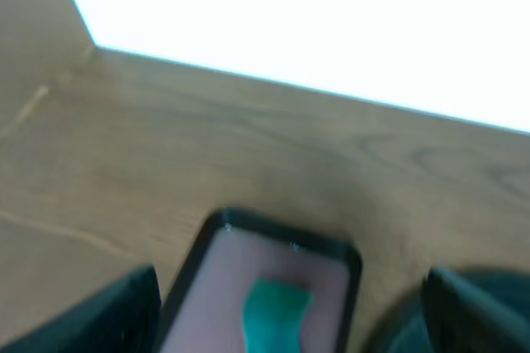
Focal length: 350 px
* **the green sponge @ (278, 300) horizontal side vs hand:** left
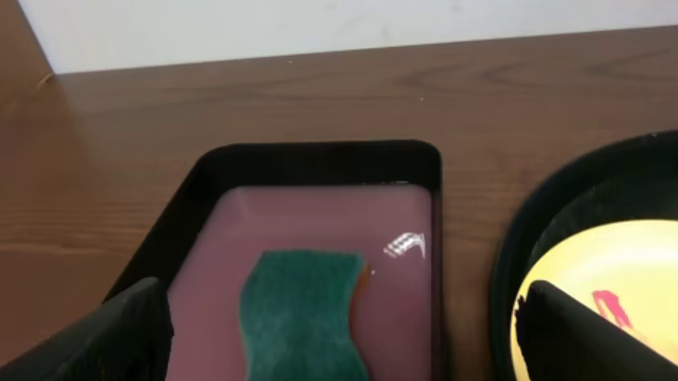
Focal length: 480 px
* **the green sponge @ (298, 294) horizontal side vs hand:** left
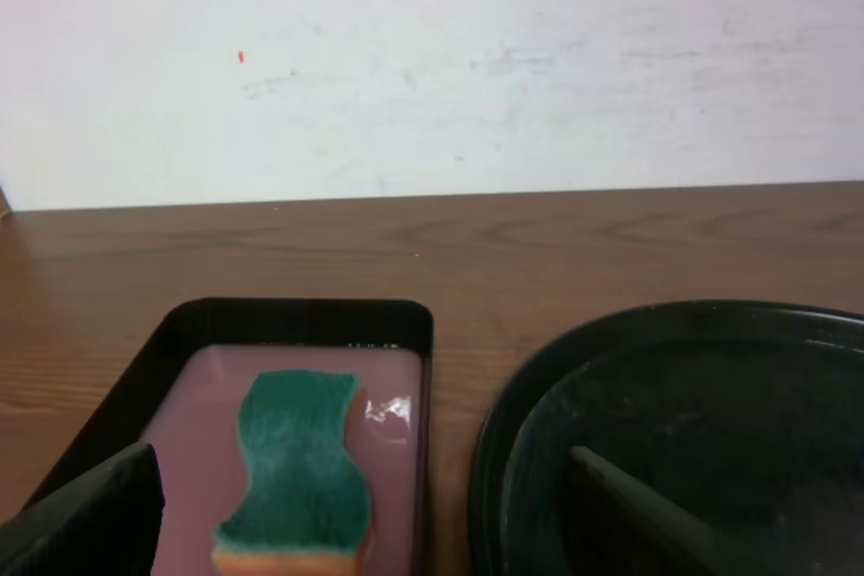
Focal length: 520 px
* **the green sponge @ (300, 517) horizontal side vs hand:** left
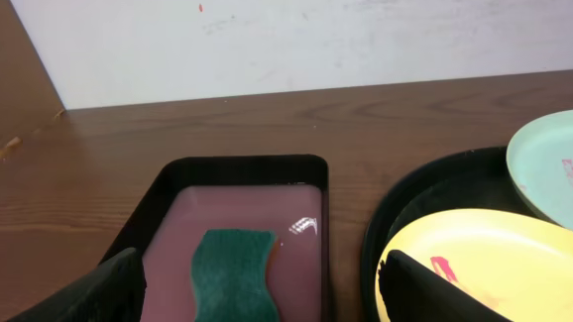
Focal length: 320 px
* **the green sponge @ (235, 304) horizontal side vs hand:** left
